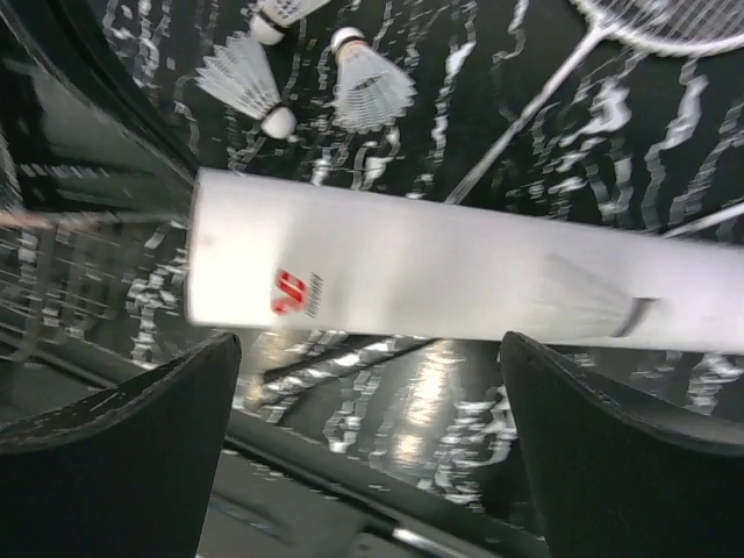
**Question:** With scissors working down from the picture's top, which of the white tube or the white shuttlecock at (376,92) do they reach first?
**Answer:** the white shuttlecock

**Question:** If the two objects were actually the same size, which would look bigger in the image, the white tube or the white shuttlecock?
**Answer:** the white tube

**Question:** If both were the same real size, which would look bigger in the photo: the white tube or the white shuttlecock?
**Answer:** the white tube

